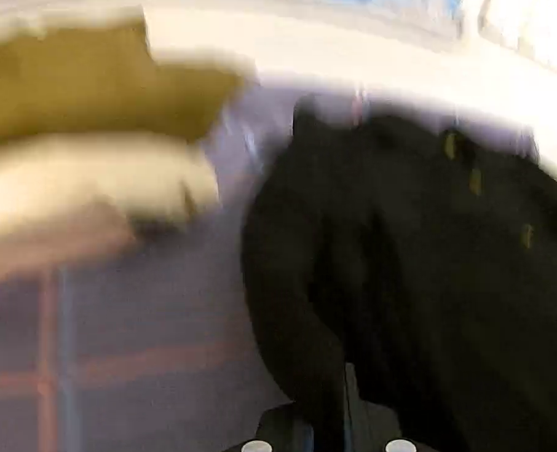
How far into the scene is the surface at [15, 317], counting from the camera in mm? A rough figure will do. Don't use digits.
One hundred sixty-two millimetres.
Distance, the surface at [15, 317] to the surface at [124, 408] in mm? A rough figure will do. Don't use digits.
Eighty-three millimetres.
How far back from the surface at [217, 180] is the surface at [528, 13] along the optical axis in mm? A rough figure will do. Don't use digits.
One hundred sixty-one millimetres.
